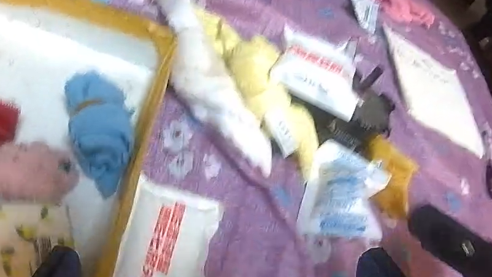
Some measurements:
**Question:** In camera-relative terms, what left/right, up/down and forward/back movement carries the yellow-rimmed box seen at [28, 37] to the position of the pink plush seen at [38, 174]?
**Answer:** 64 mm to the right, then 104 mm down, then 95 mm back

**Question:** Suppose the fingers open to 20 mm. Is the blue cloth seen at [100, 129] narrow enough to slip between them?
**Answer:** no

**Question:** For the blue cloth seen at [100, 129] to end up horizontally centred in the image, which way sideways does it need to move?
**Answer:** right

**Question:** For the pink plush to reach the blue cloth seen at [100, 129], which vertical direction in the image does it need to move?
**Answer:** up

